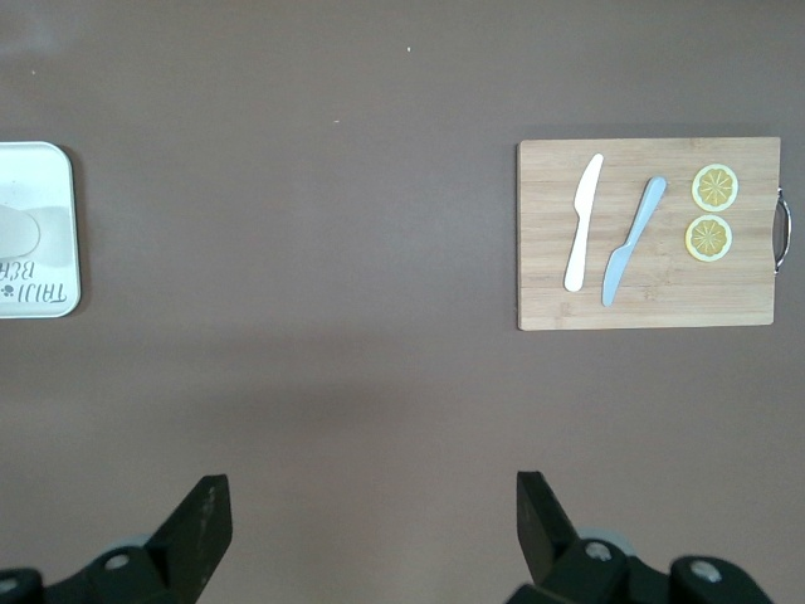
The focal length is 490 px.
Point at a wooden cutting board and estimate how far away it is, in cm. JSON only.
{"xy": [669, 288], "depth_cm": 62.0}
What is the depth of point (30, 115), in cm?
60.7
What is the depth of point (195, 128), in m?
0.611
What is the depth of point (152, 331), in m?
0.630
